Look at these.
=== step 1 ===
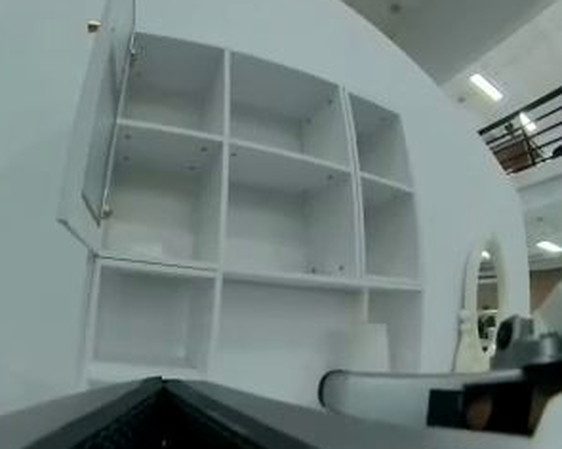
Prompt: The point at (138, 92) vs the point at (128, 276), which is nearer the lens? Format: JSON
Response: {"result": "point at (128, 276)"}

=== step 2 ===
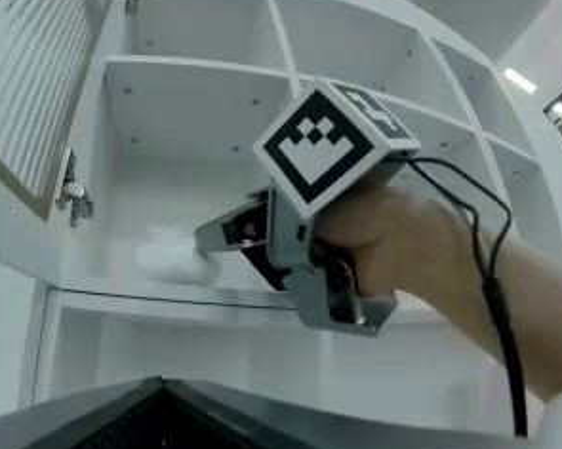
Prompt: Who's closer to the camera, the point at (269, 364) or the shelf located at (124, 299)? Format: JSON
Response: {"result": "shelf located at (124, 299)"}

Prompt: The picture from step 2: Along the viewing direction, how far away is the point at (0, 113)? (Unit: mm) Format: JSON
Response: {"result_mm": 111}

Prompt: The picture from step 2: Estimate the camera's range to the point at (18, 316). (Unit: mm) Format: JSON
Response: {"result_mm": 373}

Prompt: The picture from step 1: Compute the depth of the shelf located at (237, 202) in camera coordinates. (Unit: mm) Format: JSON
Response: {"result_mm": 963}

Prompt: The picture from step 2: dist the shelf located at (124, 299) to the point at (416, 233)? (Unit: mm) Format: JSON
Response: {"result_mm": 236}

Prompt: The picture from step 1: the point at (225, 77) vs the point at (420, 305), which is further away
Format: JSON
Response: {"result": "point at (420, 305)"}

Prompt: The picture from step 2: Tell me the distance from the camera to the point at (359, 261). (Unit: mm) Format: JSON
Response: {"result_mm": 204}

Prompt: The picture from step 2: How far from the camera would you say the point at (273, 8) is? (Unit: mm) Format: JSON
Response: {"result_mm": 498}

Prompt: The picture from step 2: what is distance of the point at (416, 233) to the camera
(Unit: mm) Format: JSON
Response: {"result_mm": 186}

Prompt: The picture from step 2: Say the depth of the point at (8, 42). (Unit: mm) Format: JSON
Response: {"result_mm": 108}

